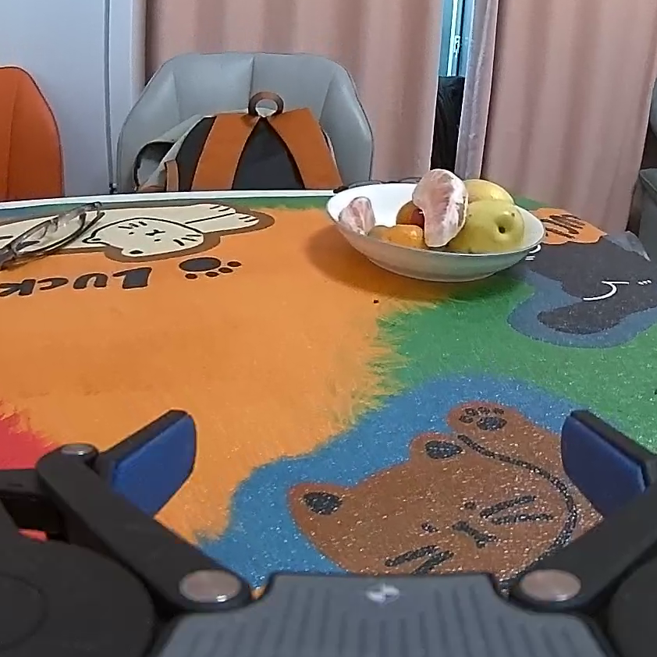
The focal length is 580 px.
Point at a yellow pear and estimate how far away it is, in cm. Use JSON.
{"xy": [493, 227], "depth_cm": 46.5}
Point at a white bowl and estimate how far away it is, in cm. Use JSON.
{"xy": [415, 262], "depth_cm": 45.7}
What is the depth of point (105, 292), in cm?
41.8
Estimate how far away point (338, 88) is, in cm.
103.5
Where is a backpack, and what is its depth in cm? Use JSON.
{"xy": [271, 146], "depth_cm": 95.0}
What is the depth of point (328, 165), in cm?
94.3
